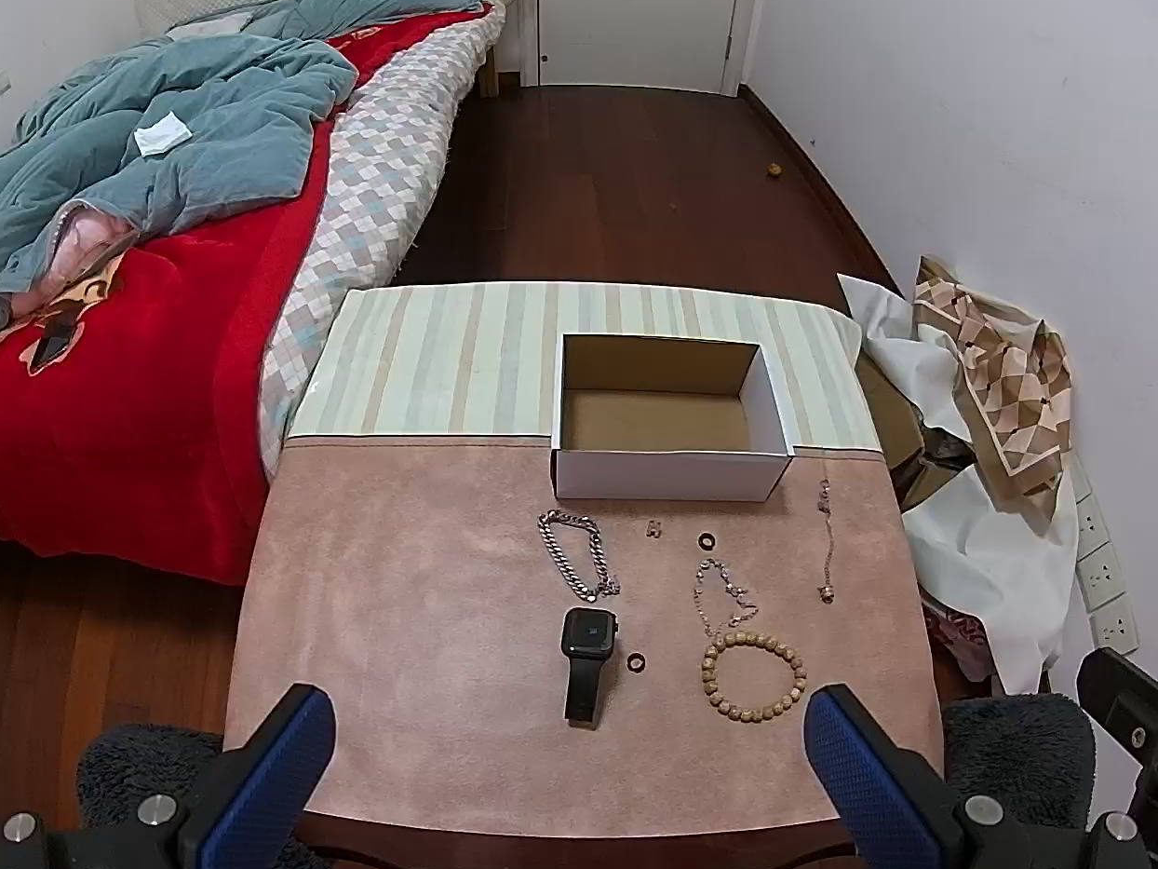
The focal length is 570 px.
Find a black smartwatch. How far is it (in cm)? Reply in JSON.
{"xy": [590, 631], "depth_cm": 37.1}
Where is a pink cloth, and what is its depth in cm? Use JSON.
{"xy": [404, 585], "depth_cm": 43.2}
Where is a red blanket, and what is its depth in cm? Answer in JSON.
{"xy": [109, 433], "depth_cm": 47.9}
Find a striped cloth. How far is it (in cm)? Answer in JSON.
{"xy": [414, 358], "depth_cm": 54.1}
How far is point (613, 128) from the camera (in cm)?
170.2
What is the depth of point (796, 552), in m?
0.450
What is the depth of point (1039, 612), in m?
0.669
